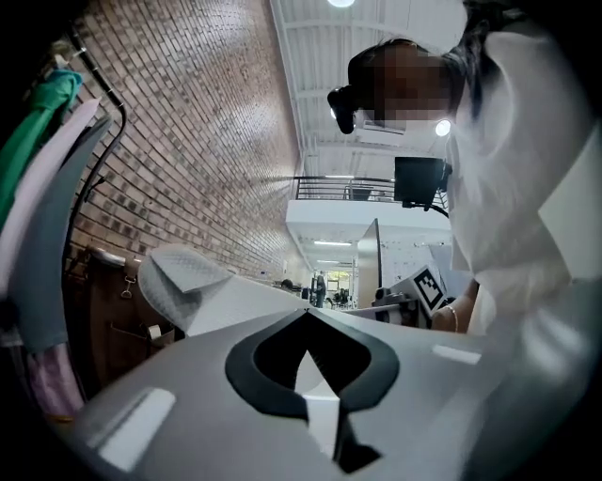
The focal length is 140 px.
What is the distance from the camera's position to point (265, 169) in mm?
1967

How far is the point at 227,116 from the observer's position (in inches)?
38.73

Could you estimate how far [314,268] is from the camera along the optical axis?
524.7 centimetres

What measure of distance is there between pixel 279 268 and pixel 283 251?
16.40 inches

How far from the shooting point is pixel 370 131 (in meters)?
3.498

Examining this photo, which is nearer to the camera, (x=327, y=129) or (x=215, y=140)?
(x=215, y=140)

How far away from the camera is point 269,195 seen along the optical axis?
86.56 inches

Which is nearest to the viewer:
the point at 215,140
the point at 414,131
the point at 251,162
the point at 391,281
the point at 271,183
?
the point at 215,140

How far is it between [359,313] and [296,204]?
3.237m

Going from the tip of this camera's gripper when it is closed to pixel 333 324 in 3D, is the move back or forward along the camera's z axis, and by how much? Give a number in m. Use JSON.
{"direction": "back", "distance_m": 0.032}

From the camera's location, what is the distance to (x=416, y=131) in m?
3.113

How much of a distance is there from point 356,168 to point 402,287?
5.645m

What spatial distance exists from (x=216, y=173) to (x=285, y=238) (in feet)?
7.573

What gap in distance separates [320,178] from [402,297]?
12.561 feet

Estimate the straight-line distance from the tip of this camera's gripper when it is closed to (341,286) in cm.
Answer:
540.1

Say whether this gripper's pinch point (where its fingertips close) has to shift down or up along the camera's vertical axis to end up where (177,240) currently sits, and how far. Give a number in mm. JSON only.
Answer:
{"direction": "up", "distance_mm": 53}

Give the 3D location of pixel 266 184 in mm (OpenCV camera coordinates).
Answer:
(-554, -849, 2051)

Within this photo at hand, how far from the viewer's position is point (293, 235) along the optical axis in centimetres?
403.0

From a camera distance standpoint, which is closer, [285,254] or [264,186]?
[264,186]

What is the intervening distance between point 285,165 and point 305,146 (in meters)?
2.010

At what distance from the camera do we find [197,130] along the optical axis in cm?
72.7

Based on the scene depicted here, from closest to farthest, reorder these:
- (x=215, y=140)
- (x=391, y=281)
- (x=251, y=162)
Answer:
(x=215, y=140), (x=251, y=162), (x=391, y=281)

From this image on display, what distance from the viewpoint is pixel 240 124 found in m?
1.195

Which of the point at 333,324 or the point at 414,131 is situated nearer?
the point at 333,324

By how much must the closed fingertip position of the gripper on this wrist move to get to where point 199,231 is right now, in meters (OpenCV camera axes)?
(-0.776, -0.117, 0.814)

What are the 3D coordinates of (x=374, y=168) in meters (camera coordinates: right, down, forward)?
(2.672, -2.669, 4.645)

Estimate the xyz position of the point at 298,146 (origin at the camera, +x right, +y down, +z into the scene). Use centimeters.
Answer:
(-13.4, -289.0, 389.3)
